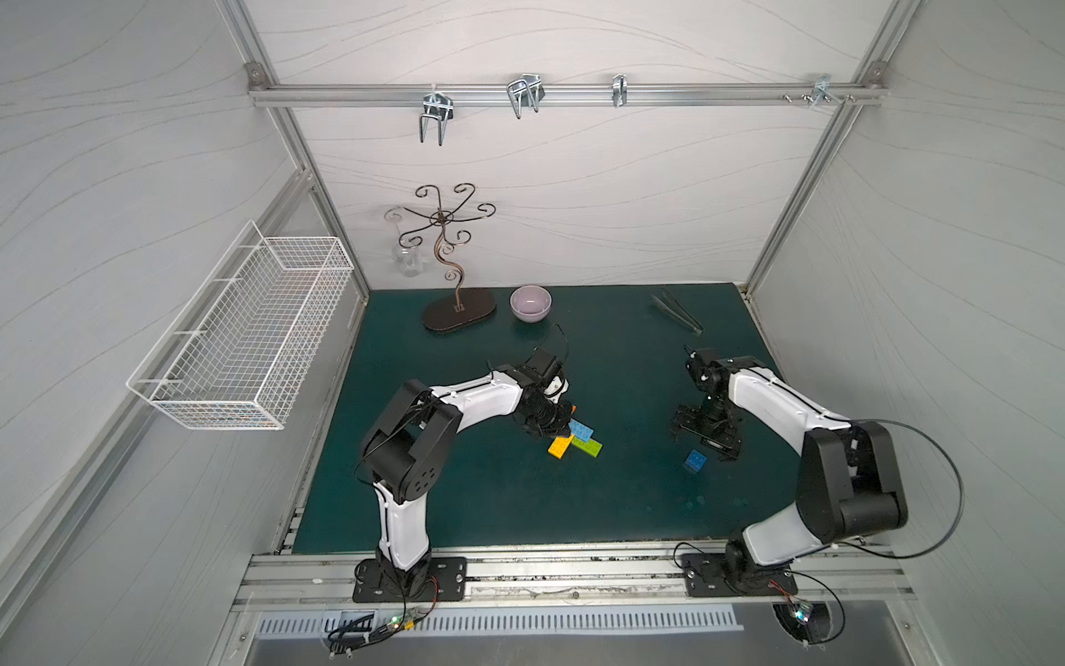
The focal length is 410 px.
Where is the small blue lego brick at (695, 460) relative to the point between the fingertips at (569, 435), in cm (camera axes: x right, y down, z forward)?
27.5, 4.8, -2.3
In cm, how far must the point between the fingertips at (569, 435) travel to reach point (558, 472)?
8.2
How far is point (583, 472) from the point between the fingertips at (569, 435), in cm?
8.4
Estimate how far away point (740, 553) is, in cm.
67.2
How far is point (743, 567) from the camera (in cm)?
67.3
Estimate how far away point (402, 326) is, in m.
1.135
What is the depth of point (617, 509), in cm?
84.1
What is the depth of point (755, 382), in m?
0.613
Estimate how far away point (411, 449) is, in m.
0.508
